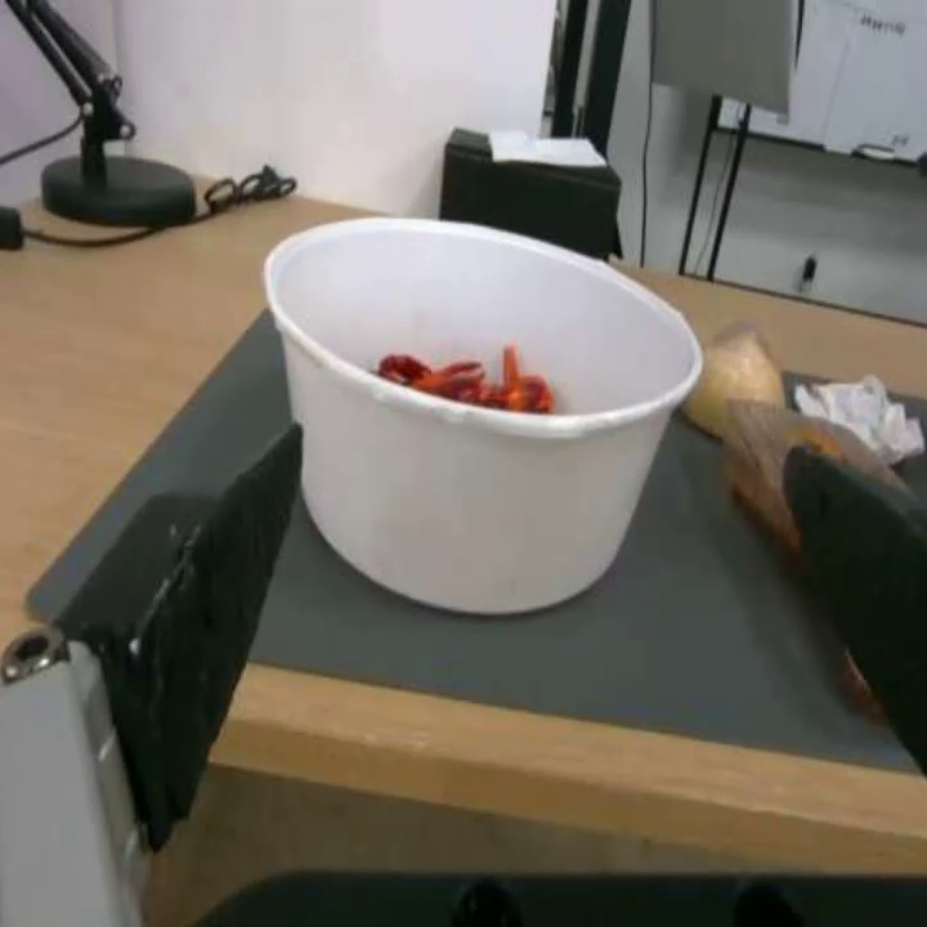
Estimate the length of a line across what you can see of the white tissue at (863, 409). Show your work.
Physical size ≈ 9.2 cm
Opposite edges: (822, 385), (923, 445)
Size in the image = sqrt((923 - 822)^2 + (445 - 385)^2) = 117 px
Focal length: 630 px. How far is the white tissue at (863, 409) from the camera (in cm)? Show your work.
Depth = focal length * physical size / size in the image = 630 * 9.2 / 117 = 49.5 cm
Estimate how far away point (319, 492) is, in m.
0.300
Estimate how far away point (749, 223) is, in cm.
299.0
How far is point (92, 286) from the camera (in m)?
0.502
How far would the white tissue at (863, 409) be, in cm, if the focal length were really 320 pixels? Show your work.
Depth = focal length * physical size / size in the image = 320 * 9.2 / 117 = 25.2 cm
